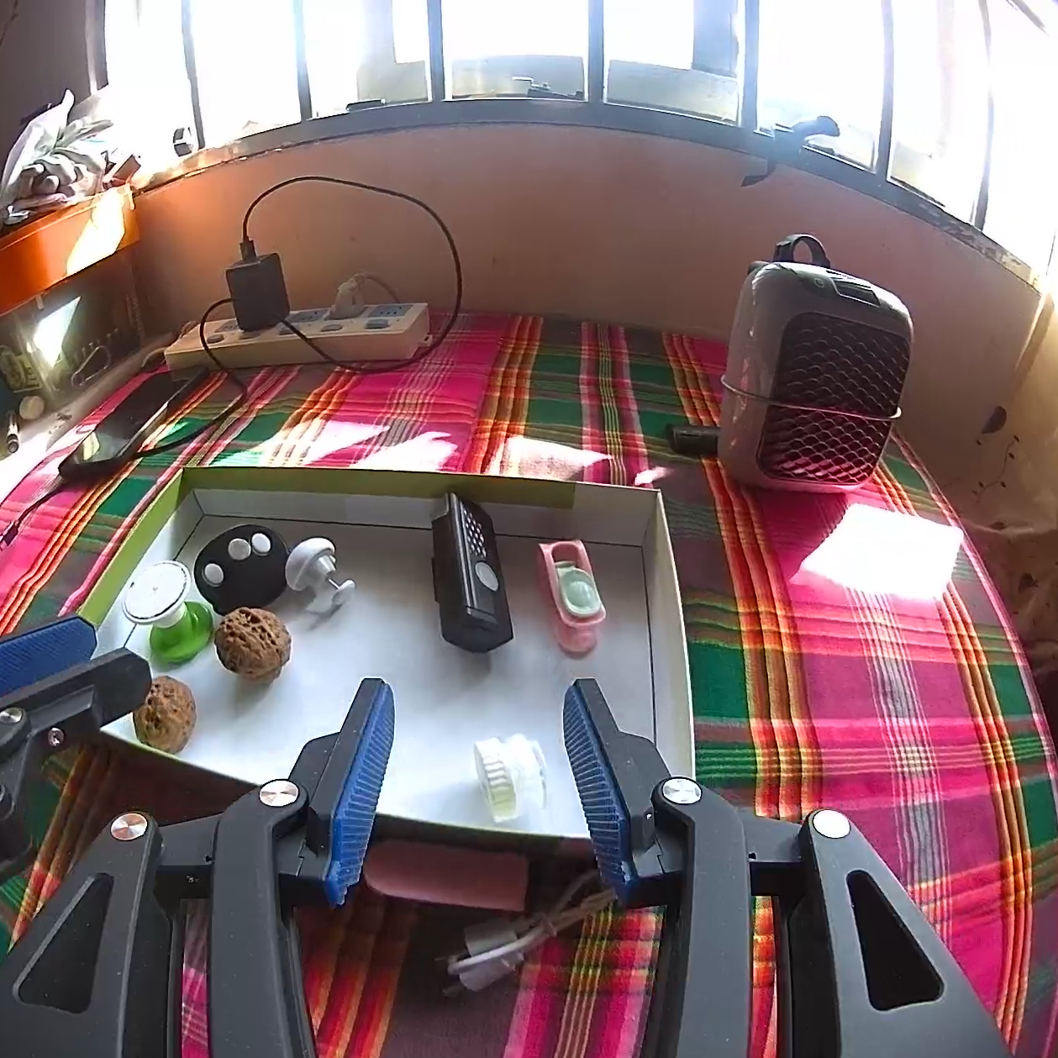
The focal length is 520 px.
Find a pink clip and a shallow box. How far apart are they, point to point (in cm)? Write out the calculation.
Pink clip: pixel (577, 608), depth ≈ 18.8 cm
Shallow box: pixel (456, 699), depth ≈ 18.9 cm
Gap across the image ≈ 5.6 cm
Depth gap = 18.9 - 18.8 = 0.1 cm
Distance = √(gap across the image² + depth gap²) = √(5.6² + 0.1²) = 5.6 cm
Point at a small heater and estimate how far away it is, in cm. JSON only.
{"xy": [820, 343], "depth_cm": 19.6}
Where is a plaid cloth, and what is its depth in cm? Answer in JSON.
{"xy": [899, 714], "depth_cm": 16.7}
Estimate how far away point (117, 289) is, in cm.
43.7
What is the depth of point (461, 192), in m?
0.386
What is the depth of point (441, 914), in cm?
13.6
